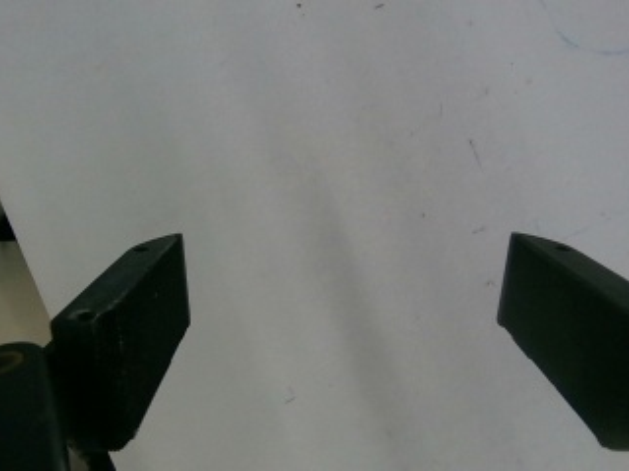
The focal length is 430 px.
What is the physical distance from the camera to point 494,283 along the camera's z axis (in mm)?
215

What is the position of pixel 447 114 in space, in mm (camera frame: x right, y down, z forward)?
(67, -61, 216)

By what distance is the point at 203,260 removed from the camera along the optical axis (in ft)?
0.703

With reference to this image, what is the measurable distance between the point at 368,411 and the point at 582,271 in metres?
0.156

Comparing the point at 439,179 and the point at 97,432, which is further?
the point at 439,179

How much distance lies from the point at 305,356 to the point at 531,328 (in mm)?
137

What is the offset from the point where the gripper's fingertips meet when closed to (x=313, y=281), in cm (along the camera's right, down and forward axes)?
(-0.7, 1.7, 10.2)

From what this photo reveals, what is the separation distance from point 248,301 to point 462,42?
0.170 metres

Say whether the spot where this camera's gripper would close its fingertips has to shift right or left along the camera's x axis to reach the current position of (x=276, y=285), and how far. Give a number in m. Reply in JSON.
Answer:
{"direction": "left", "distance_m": 0.025}

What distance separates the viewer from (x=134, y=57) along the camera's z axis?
0.216 m

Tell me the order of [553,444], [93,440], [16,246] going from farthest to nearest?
[16,246] → [553,444] → [93,440]

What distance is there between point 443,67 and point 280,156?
9.4cm

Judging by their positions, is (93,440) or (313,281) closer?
(93,440)

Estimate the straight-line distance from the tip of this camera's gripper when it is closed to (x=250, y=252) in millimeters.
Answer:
109

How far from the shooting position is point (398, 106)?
21.6 cm

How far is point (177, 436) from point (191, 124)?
0.519 ft

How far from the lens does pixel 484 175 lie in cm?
21.6

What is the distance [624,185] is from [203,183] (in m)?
0.211

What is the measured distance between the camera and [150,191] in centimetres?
21.5

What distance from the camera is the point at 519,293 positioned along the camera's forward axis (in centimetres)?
9.8

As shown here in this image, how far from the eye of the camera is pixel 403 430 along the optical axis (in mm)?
214

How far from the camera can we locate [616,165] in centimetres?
21.6

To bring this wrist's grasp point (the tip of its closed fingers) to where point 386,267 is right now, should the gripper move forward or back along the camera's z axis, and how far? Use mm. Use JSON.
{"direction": "forward", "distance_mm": 102}

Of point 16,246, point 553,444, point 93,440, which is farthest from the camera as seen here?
point 16,246

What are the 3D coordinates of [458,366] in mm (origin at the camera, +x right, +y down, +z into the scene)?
(72, 65, 214)

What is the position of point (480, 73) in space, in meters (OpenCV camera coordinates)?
(0.084, -0.082, 0.216)
